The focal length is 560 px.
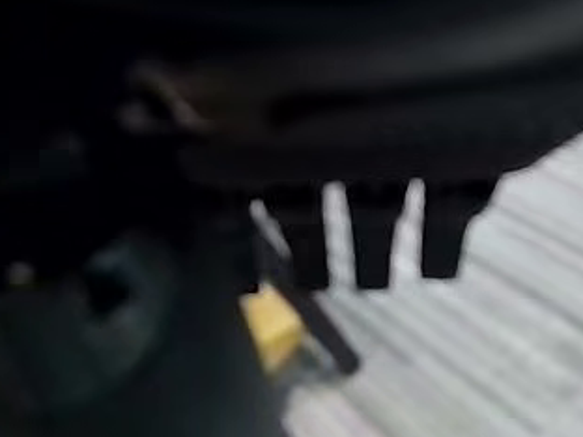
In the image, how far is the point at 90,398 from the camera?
0.069m

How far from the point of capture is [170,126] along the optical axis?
65 mm

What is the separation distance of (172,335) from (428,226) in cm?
6.1

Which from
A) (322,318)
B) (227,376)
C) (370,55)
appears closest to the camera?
(370,55)

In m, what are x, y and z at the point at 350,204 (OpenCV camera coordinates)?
(0.012, -0.003, 0.108)

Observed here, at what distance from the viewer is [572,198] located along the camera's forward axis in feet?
1.938

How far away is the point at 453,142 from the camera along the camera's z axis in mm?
65

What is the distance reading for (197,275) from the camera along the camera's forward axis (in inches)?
3.08

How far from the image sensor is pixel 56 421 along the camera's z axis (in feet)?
0.229

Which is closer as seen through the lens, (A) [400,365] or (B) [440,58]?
(B) [440,58]

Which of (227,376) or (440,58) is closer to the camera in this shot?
(440,58)

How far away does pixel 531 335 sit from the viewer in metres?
0.523

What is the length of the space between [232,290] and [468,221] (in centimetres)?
5.3

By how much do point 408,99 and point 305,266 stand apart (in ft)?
0.216

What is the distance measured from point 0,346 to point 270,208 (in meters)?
0.046

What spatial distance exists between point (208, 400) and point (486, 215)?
1.949 ft

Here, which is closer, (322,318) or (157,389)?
(157,389)

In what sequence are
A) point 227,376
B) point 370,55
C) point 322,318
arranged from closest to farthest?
point 370,55, point 227,376, point 322,318

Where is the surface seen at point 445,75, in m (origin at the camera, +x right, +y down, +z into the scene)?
(0.015, -0.014, 0.056)

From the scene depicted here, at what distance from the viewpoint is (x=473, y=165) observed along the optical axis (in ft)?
0.229

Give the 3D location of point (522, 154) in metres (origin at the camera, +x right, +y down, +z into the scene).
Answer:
(0.029, -0.008, 0.068)

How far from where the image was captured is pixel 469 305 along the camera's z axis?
569mm
